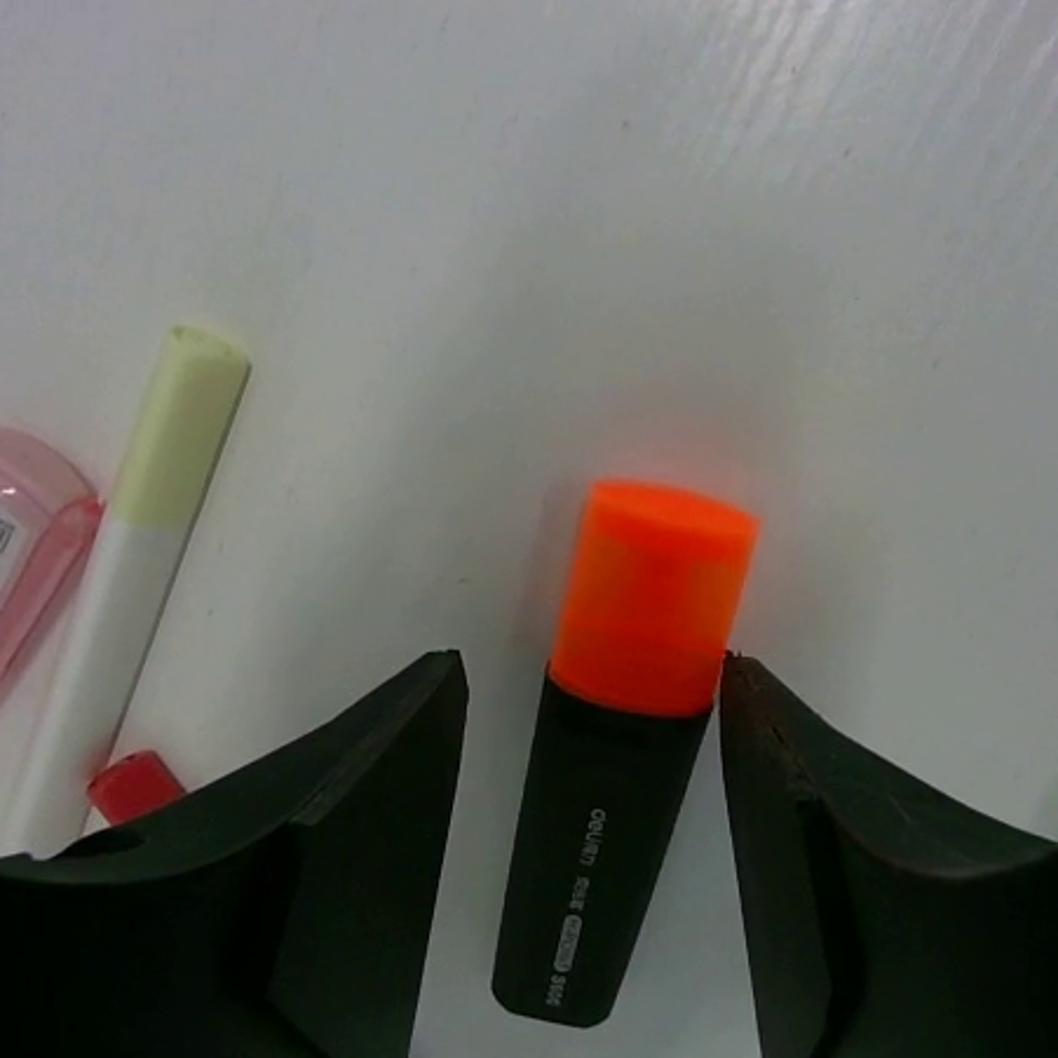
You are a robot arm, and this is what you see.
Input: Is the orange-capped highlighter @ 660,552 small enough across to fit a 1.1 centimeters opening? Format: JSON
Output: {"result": false}
